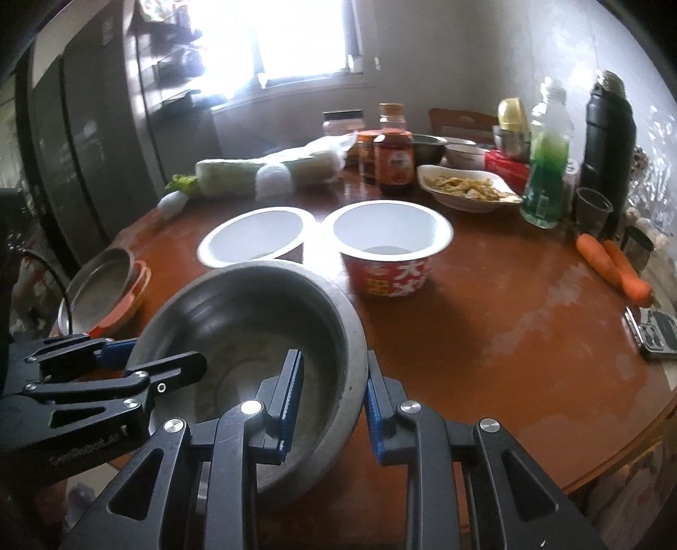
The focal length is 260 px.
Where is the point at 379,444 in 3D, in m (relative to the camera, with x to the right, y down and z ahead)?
(0.014, 0.048, 0.071)

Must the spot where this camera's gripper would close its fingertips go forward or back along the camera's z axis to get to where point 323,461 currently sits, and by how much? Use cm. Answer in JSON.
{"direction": "back", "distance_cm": 5.1}

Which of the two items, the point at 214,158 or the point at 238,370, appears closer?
the point at 238,370

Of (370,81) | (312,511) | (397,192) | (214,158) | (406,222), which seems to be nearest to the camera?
(312,511)

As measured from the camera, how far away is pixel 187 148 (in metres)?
0.955

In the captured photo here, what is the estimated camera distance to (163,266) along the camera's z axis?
1.030ft

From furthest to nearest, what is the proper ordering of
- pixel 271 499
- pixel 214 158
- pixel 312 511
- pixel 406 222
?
1. pixel 214 158
2. pixel 406 222
3. pixel 312 511
4. pixel 271 499

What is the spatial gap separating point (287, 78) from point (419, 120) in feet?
2.502

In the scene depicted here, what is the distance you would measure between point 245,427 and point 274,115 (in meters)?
1.508

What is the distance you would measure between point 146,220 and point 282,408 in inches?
25.00

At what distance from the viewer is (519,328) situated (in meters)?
0.178

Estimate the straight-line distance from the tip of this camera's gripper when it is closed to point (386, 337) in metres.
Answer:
0.074

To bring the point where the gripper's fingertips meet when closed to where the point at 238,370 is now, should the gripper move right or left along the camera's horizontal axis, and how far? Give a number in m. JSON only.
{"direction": "left", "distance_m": 0.064}

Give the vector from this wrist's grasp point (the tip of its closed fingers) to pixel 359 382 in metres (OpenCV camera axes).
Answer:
(0.009, 0.000, -0.030)

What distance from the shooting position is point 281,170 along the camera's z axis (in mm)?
376

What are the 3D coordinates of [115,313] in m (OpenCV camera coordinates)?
(-0.203, 0.022, 0.180)

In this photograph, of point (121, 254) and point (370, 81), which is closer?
point (121, 254)

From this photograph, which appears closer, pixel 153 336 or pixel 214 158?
pixel 153 336

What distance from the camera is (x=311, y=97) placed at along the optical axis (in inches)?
43.59

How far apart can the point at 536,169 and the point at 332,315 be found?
364mm

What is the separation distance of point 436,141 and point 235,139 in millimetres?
1185

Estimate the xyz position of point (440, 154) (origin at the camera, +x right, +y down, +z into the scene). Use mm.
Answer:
(238, -303, 493)

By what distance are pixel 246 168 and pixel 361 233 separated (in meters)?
0.285

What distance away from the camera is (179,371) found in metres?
0.122

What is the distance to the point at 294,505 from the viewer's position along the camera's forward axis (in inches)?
4.21

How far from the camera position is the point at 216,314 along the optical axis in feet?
0.551

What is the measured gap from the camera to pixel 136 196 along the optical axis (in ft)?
2.608
